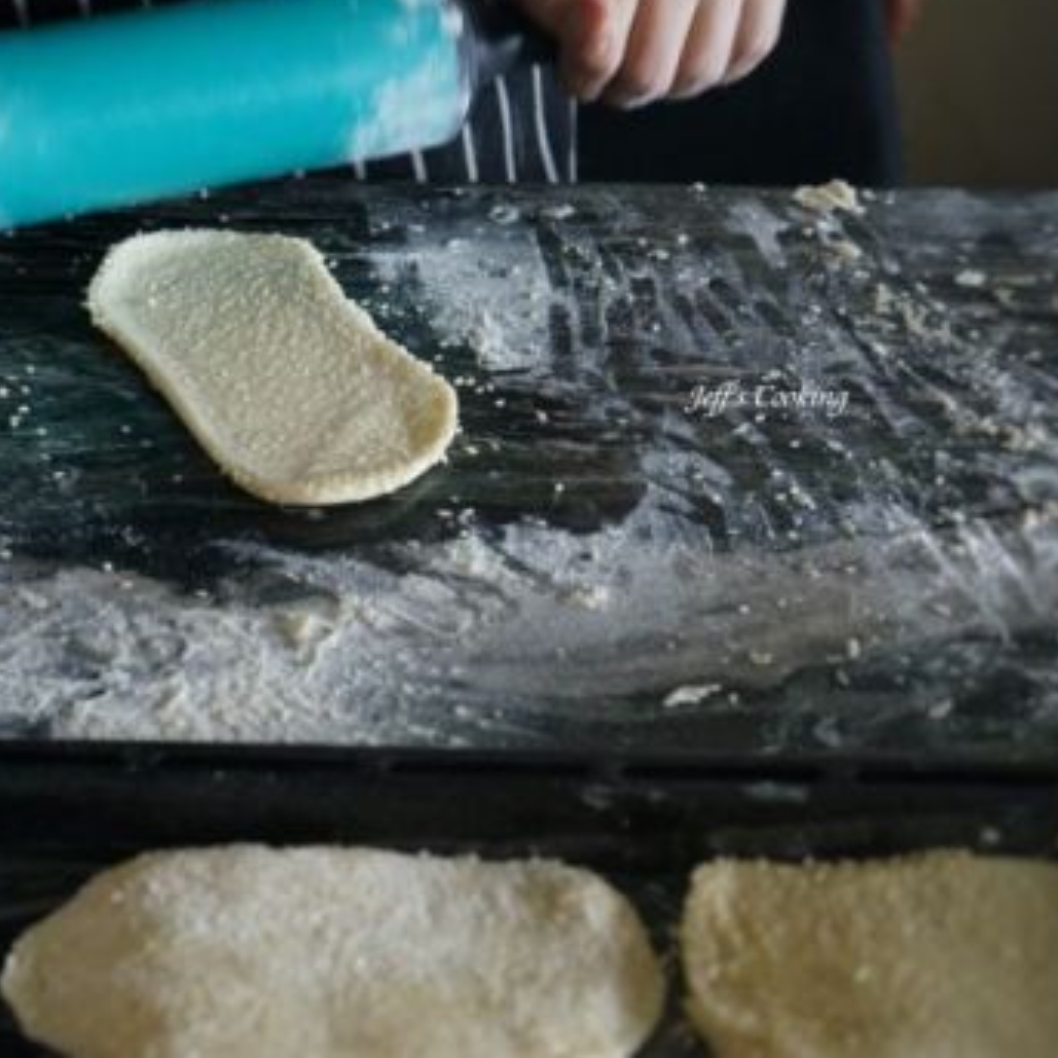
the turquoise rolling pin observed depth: 958 mm.
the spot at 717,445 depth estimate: 934 mm.
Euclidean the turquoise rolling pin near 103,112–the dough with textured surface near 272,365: 93 mm.
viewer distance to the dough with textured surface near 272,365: 960 mm.
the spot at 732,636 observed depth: 871 mm.
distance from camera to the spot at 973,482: 921 mm.
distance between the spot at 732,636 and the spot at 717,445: 82 mm.
